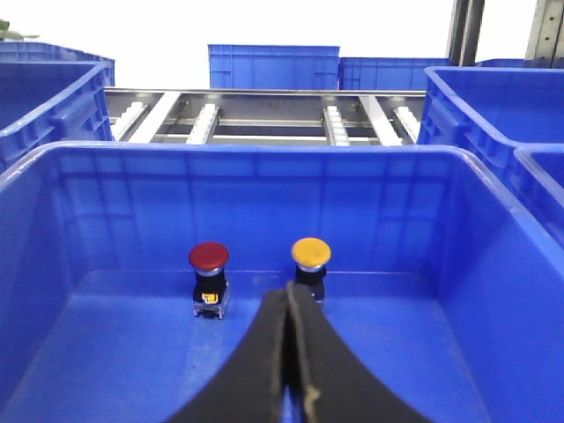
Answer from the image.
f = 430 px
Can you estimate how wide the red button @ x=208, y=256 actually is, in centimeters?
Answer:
From the image, the width of the red button @ x=208, y=256 is estimated at 3.8 cm.
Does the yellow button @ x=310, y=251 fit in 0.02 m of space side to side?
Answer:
No.
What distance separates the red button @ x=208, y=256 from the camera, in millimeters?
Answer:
Along the camera's viewing axis, the red button @ x=208, y=256 is 423 mm out.
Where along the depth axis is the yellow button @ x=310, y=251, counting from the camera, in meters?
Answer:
The yellow button @ x=310, y=251 is at a depth of 0.428 m.
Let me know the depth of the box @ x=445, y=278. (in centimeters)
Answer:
Looking through the camera, the box @ x=445, y=278 is about 45.9 cm away.
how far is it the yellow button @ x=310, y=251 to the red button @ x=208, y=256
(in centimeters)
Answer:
Straight-line distance, the yellow button @ x=310, y=251 to the red button @ x=208, y=256: 10.0 cm.
